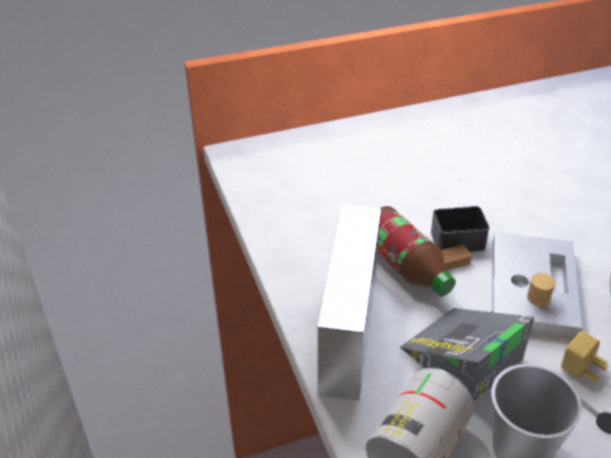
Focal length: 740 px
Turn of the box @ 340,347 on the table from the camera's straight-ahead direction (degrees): 10
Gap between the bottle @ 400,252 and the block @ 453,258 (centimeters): 1.0
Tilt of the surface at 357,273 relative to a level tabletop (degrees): 0
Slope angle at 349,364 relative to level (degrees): 90
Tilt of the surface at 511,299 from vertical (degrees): 90
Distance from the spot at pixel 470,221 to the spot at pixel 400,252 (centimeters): 16.0
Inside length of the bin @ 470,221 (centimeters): 6.7
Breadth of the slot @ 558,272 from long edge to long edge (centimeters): 2.1
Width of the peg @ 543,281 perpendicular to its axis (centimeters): 2.9
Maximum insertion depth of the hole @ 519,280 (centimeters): 1.2
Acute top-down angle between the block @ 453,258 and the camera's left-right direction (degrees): 19
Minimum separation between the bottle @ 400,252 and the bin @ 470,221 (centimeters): 2.5
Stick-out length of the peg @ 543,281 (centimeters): 3.0
